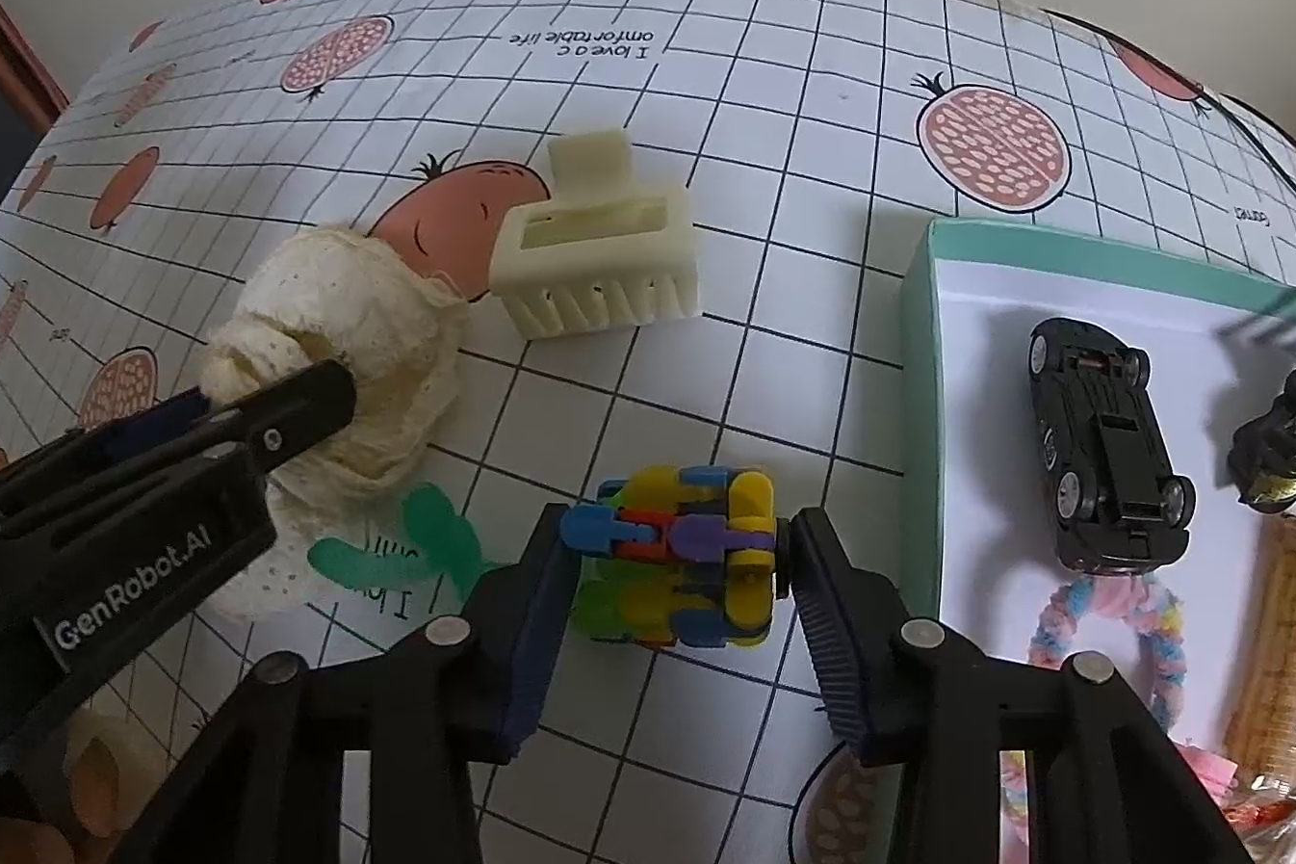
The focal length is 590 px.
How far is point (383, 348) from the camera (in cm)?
14.2
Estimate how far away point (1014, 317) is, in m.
0.152
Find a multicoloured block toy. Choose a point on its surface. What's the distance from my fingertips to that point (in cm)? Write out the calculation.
Where the fingertips would meet: at (682, 527), depth: about 12.9 cm
Multicoloured block toy: at (686, 548), depth: about 10.0 cm
Ahead = object depth - fingertip depth = 10.0 - 12.9 = -2.9 cm
Right of the fingertips: about 0.0 cm
Down from the fingertips: about -0.4 cm
Straight-line distance = sqrt(ahead^2 + right^2 + down^2) = sqrt((-2.9)^2 + 0.0^2 + (-0.4)^2) = 2.9 cm
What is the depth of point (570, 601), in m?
0.098
